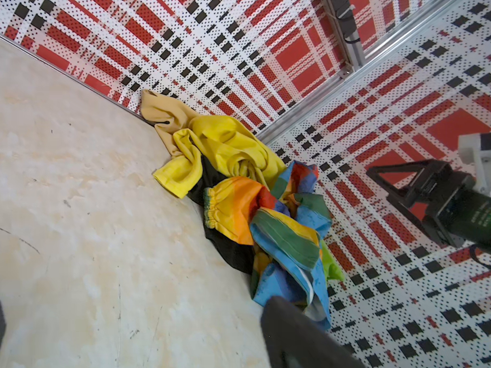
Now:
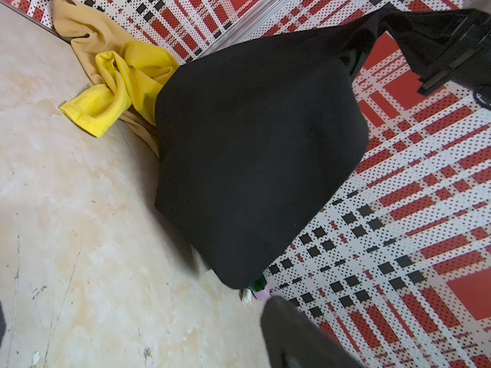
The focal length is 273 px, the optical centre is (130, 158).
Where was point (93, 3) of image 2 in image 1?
[169, 92]
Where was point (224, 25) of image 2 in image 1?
[288, 104]
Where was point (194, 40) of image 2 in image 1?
[258, 117]
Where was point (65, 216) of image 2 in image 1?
[150, 273]
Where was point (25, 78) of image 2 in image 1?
[119, 156]
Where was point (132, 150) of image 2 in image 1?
[201, 218]
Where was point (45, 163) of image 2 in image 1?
[135, 226]
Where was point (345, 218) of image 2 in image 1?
[446, 315]
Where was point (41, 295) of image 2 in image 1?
[135, 336]
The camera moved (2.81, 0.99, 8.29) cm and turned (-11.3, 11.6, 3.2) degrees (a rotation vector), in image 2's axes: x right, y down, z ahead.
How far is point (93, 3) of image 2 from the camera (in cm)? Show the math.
In image 1: (169, 92)
Lens distortion: small, but non-square pixels can throw off triangulation
Depth ≈ 58.0 cm
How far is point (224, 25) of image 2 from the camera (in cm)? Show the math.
In image 1: (288, 104)
Lens distortion: small, but non-square pixels can throw off triangulation
Depth ≈ 77.4 cm
